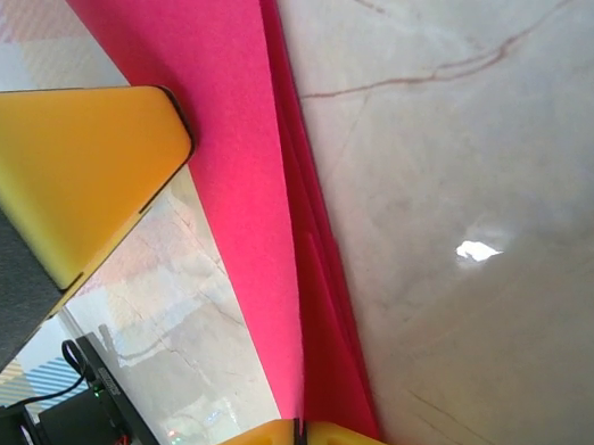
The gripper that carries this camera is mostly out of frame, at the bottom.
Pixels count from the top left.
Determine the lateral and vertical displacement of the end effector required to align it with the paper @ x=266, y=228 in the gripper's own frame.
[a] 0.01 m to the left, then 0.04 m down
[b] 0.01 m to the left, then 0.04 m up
b
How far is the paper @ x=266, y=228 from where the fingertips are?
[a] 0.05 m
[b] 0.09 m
a
